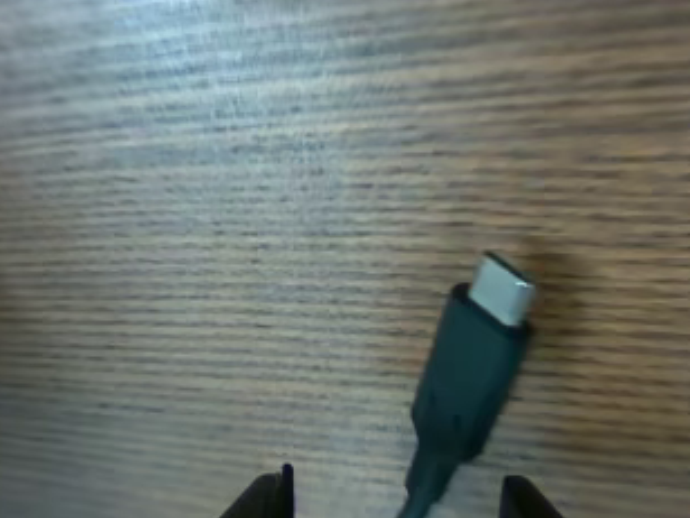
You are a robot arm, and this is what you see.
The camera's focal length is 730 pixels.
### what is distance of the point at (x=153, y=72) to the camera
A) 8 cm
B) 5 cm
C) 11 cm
C)

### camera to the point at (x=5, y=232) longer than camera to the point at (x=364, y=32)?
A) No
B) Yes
B)

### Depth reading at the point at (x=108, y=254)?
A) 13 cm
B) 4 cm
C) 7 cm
A)

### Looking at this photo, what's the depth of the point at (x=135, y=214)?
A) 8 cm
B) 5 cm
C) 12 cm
C)

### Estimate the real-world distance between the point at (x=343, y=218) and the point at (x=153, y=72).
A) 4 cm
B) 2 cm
A)

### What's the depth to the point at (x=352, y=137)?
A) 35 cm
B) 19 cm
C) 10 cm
C)

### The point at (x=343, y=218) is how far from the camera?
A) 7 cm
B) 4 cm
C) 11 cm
C)

